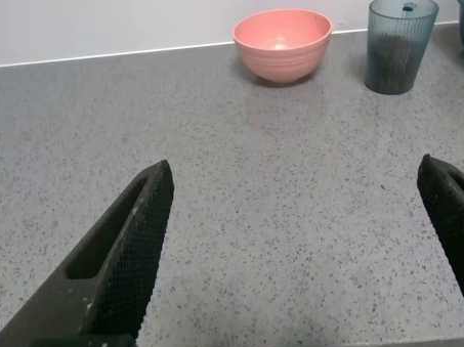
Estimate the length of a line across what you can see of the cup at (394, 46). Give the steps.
Actual size ≈ 7.3 cm
Edge pixels: (367, 45), (425, 48)
Size in the image = √((425 − 367)² + (48 − 45)²) = 58 px
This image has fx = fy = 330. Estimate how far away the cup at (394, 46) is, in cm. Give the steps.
Depth = focal length × actual size ÷ size in the image = 330 × 7.3 ÷ 58 = 41.5 cm
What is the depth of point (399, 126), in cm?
42.1
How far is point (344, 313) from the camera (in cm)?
26.2
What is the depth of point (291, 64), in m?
0.460
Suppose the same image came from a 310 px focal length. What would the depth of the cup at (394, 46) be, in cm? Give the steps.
Depth = focal length × actual size ÷ size in the image = 310 × 7.3 ÷ 58 = 39.0 cm
